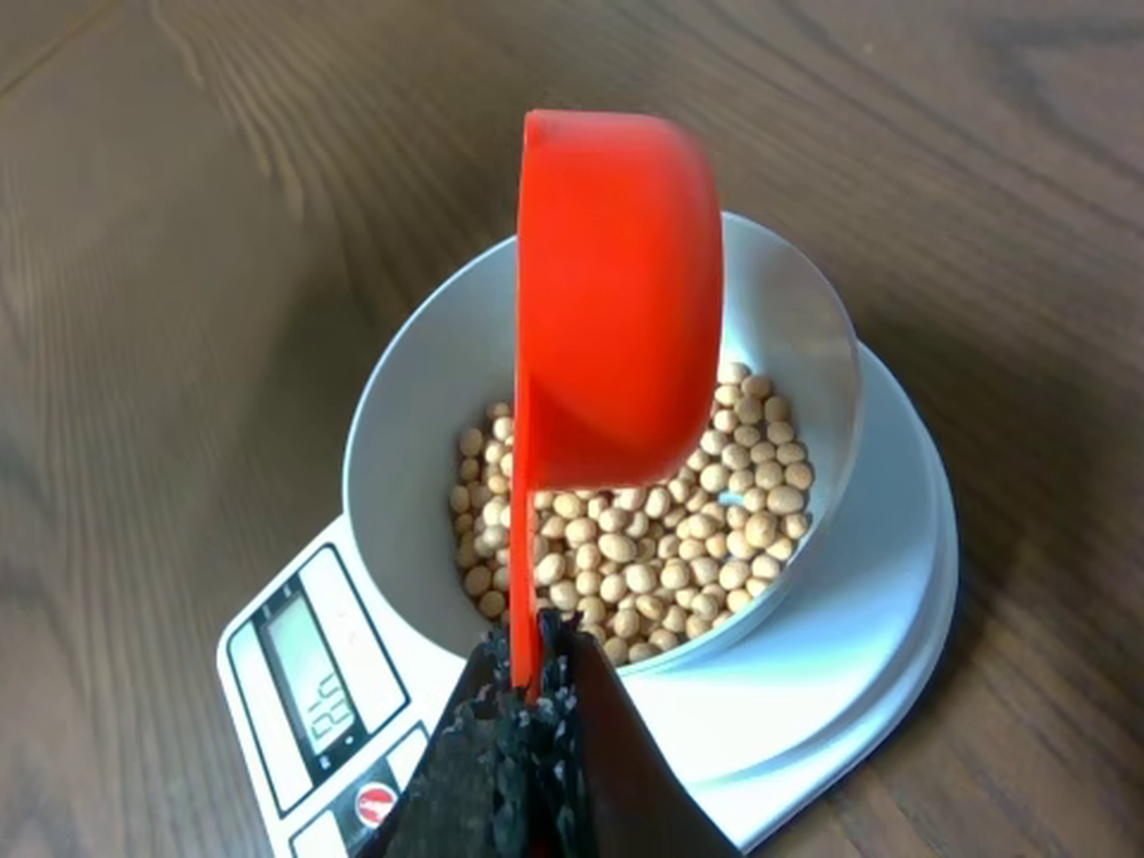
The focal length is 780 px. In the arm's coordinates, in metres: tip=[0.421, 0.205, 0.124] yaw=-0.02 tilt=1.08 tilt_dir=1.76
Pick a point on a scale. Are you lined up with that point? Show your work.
Scale: at (775, 711)
Where the gripper would land, going straight down: (706, 841)
Offset right in the image ≈ 0.025 m
Offset up in the image ≈ 0.020 m
Image right, in the arm's axes = (cos(yaw), sin(yaw)) = (cos(-0.02), sin(-0.02)) = (1.000, -0.020)
Image up, in the arm's axes = (-sin(yaw), cos(yaw)) = (0.020, 1.000)
Move = offset right * image right + offset up * image up = 0.025 * (1.000, -0.020) + 0.020 * (0.020, 1.000) = (0.025, 0.019) m
Target = tip + move = (0.421, 0.205) + (0.025, 0.019) = (0.446, 0.224) m
Length of the move = sqrt(0.025^2 + 0.019^2) = 0.031 m
Lined up (within 0.02 m)? 0.031 >= 0.02, so no
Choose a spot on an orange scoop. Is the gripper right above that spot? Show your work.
Orange scoop: at (616, 322)
Where the gripper would land, going straight down: (706, 841)
Offset right in the image ≈ 0.020 m, ignoring height (the point only appears left of the landing spot because of the viewpoint)
Offset up in the image ≈ 0.042 m
Image right, in the arm's axes = (cos(yaw), sin(yaw)) = (cos(-0.02), sin(-0.02)) = (1.000, -0.020)
Image up, in the arm's axes = (-sin(yaw), cos(yaw)) = (0.020, 1.000)
Move = offset right * image right + offset up * image up = 0.020 * (1.000, -0.020) + 0.042 * (0.020, 1.000) = (0.021, 0.042) m
Target = tip + move = (0.421, 0.205) + (0.021, 0.042) = (0.442, 0.247) m
Length of the move = sqrt(0.021^2 + 0.042^2) = 0.047 m
Lined up (within 0.02 m)? 0.047 >= 0.02, so no
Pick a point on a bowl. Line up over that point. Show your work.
Bowl: at (442, 372)
Where the gripper would land, going straight down: (706, 841)
Offset right in the image ≈ -0.045 m
Offset up in the image ≈ 0.107 m
Image right, in the arm's axes = (cos(yaw), sin(yaw)) = (cos(-0.02), sin(-0.02)) = (1.000, -0.020)
Image up, in the arm's axes = (-sin(yaw), cos(yaw)) = (0.020, 1.000)
Move = offset right * image right + offset up * image up = -0.045 * (1.000, -0.020) + 0.107 * (0.020, 1.000) = (-0.043, 0.108) m
Target = tip + move = (0.421, 0.205) + (-0.043, 0.108) = (0.378, 0.313) m
Length of the move = sqrt((-0.043)^2 + 0.108^2) = 0.116 m
Lined up before moving (within 0.02 m)? 0.116 >= 0.02, so no
